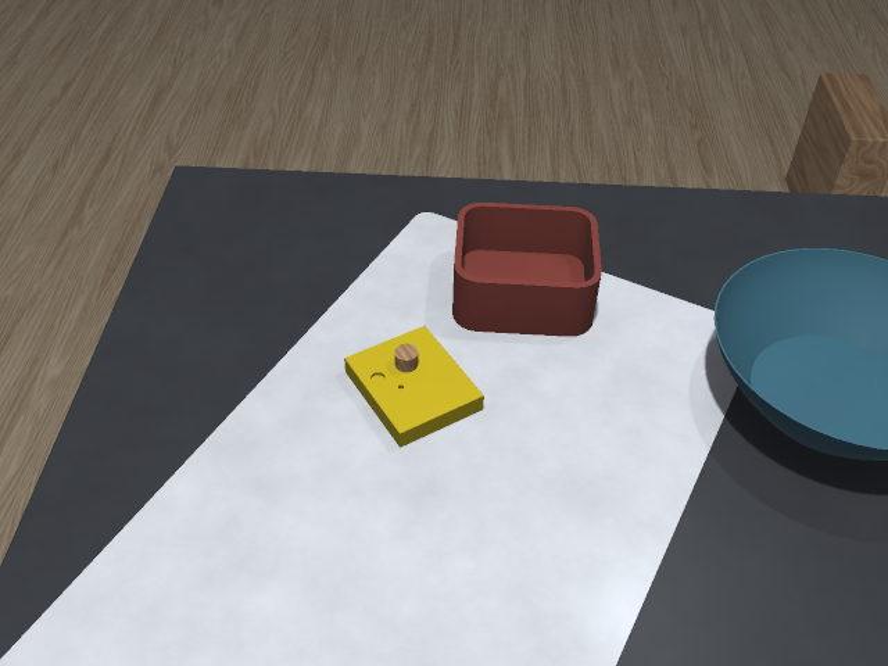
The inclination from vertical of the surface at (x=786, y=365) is 90°.
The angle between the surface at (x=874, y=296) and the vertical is 34°.
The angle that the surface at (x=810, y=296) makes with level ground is 53°.
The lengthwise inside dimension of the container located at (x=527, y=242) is 0.108 m.
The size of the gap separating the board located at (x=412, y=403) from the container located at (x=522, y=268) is 0.033 m.
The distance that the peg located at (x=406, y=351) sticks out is 0.014 m.
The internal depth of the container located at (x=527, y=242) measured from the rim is 0.049 m.
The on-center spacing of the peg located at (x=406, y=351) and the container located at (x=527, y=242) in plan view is 0.144 m.
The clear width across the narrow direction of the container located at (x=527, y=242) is 0.095 m.
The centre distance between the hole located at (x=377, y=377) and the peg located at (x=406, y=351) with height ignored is 0.026 m.
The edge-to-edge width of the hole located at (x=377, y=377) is 0.011 m.
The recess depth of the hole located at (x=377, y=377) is 0.003 m.
